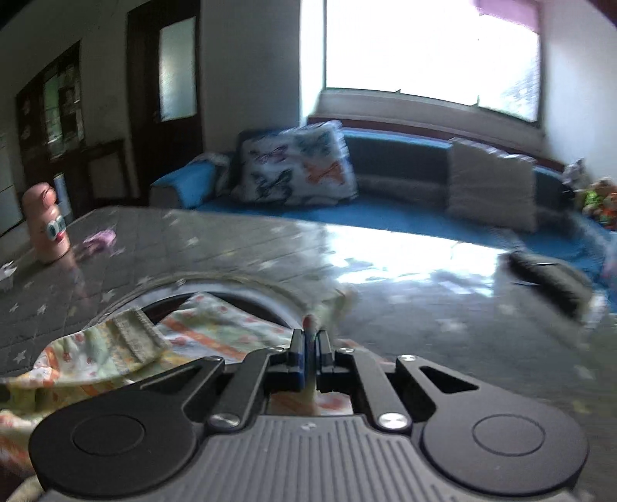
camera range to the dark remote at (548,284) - 34cm.
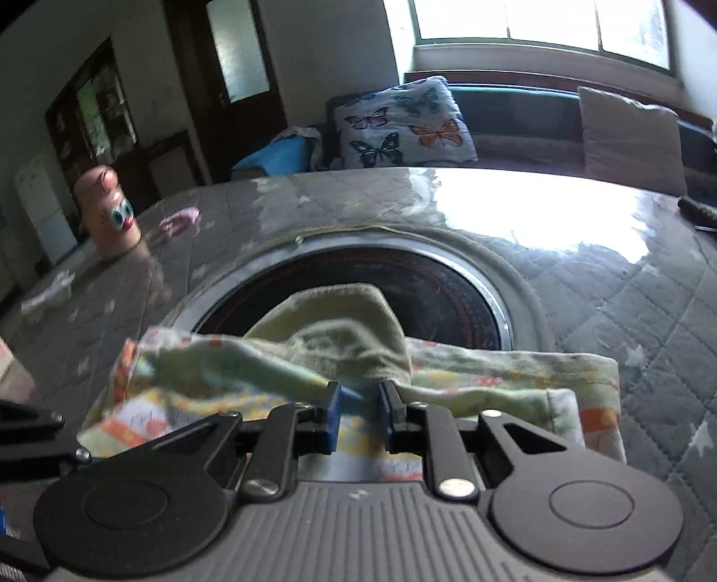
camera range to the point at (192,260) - 36cm.
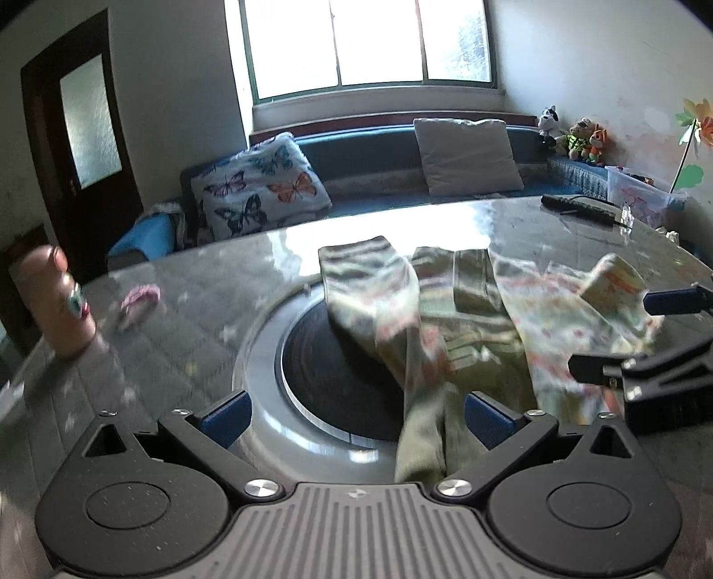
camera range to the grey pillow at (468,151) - 170cm.
